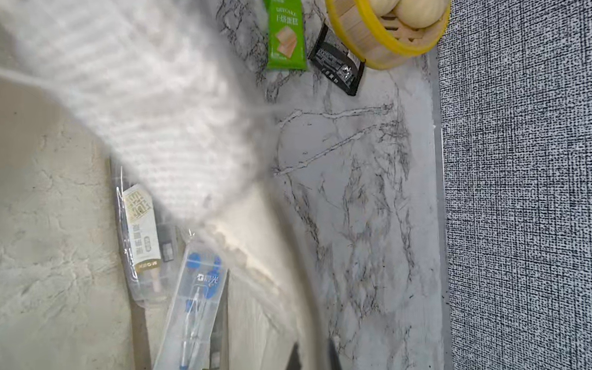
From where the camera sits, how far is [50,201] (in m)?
0.25

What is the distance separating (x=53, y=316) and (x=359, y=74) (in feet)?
1.26

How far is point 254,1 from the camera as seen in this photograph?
1.194ft

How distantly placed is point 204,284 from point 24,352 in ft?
0.42

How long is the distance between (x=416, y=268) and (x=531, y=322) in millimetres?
156

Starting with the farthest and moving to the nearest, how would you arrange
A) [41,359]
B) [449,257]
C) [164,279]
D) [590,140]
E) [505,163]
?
[449,257]
[505,163]
[590,140]
[164,279]
[41,359]

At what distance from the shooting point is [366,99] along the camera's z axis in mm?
440

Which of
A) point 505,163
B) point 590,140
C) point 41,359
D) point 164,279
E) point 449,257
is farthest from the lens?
point 449,257

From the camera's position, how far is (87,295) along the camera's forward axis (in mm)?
259

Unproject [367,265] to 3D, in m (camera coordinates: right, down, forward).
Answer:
(0.100, 0.105, 0.437)

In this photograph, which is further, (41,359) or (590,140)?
(590,140)

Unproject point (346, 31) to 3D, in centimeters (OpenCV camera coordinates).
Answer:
(6.3, -17.4, 37.9)

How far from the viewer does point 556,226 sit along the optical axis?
0.38 m

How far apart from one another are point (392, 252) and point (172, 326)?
30.5cm

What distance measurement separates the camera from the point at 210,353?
1.009 ft

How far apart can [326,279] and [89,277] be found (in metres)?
0.25

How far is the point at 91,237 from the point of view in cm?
26.5

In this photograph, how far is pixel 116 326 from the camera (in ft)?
0.88

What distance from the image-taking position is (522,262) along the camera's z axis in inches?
16.04

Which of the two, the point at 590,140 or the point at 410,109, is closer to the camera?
the point at 590,140

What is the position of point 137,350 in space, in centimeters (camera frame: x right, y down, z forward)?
(-13.6, 13.2, 28.1)

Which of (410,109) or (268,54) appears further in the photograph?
(410,109)

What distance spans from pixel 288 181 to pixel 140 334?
0.667 feet
